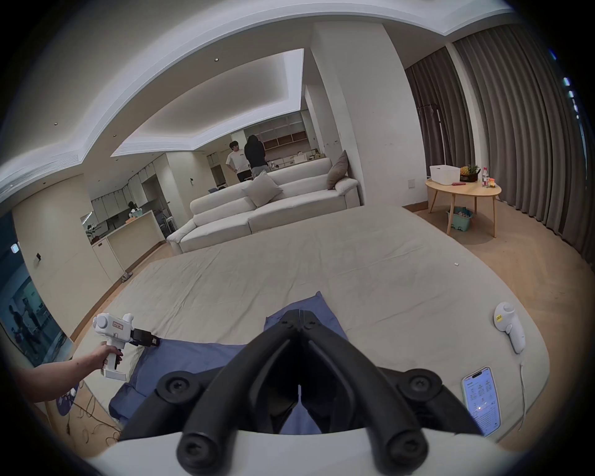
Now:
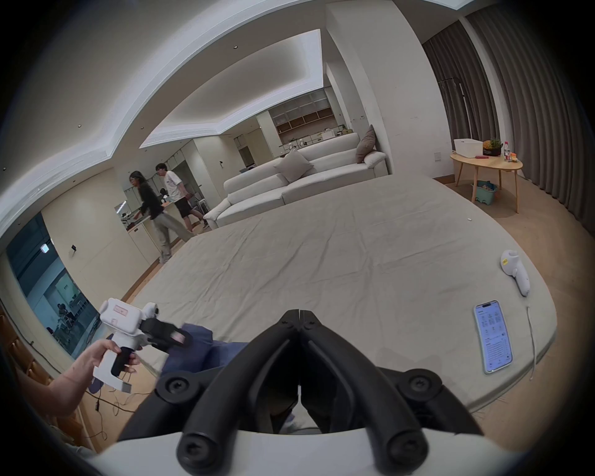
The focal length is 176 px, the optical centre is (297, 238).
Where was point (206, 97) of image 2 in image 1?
[182, 110]
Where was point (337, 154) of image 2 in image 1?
[307, 179]
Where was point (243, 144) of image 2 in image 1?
[216, 162]
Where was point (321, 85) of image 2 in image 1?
[298, 108]
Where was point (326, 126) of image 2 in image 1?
[299, 150]
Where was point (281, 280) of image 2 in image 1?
[232, 340]
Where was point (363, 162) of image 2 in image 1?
[333, 188]
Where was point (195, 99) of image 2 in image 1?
[171, 111]
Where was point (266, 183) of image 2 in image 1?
[233, 206]
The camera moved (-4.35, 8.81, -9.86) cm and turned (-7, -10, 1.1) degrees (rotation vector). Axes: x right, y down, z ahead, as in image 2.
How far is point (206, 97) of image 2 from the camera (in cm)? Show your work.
Match in image 1: (182, 110)
Lens distortion: too large to triangulate
Estimated depth ≈ 257.6 cm
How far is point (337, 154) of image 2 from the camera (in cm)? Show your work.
Match in image 1: (307, 179)
Lens distortion: too large to triangulate
Estimated depth ≈ 225.0 cm
